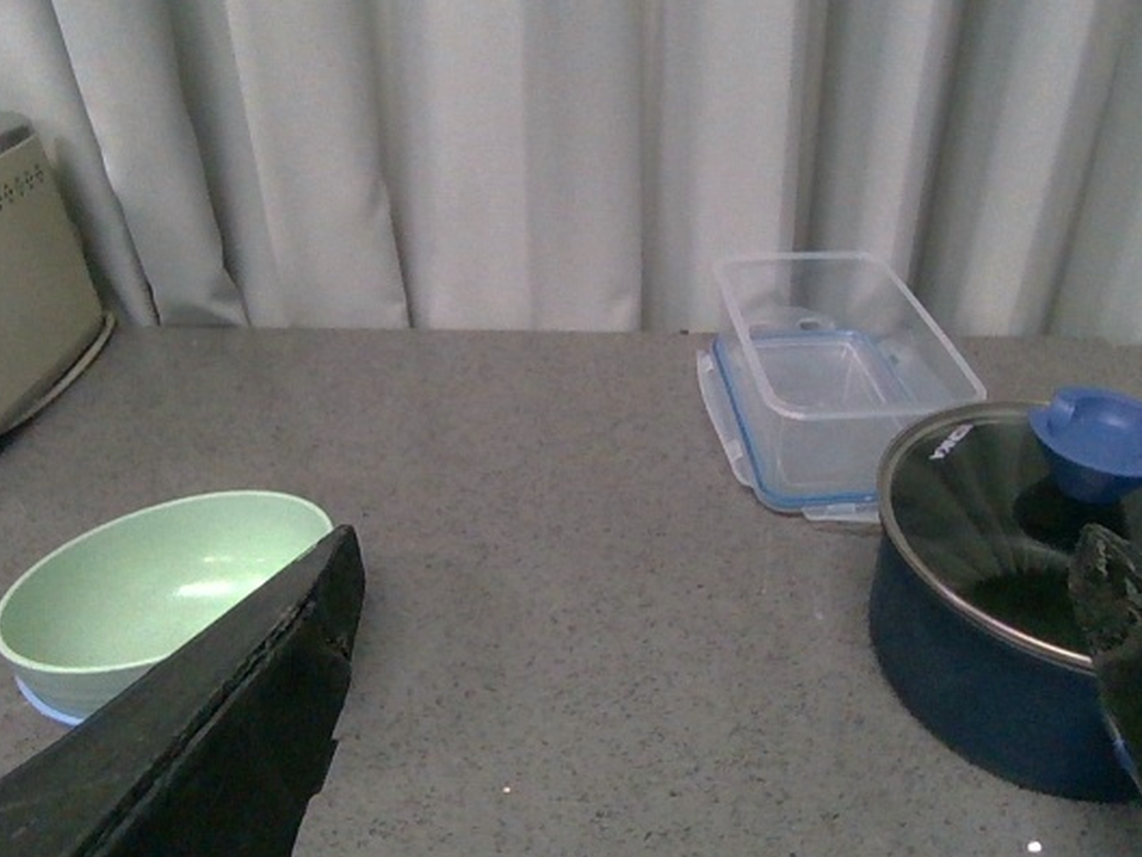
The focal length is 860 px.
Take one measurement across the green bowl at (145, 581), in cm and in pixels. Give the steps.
Actual span: about 12.8 cm
Edge pixels: (13, 677), (259, 491)
Apparent span = sqrt((259 - 13)^2 + (677 - 491)^2) = 308 px
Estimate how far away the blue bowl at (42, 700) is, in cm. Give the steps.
Actual span: about 12.8 cm
Edge pixels: (13, 676), (260, 491)
Apparent span = sqrt((260 - 13)^2 + (676 - 491)^2) = 309 px
Depth = focal length * actual span / apparent span = 860 * 12.8 / 309 = 35.6 cm
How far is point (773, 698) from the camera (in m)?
0.40
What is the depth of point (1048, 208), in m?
0.66
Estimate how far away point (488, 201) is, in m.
0.65
